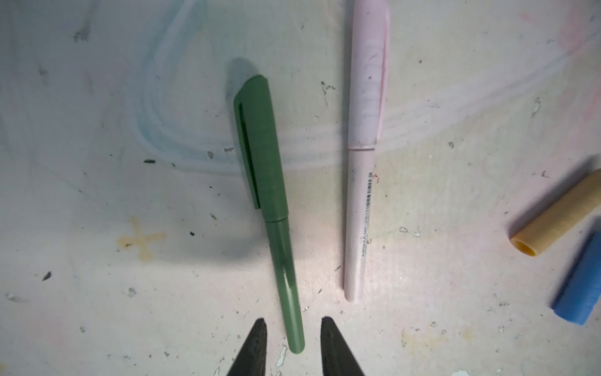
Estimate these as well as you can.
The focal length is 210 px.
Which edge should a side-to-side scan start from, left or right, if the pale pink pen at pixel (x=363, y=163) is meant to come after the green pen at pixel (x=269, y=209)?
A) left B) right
A
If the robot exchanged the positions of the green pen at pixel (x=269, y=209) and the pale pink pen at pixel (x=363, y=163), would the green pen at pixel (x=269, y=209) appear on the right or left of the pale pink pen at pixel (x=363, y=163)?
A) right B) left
A
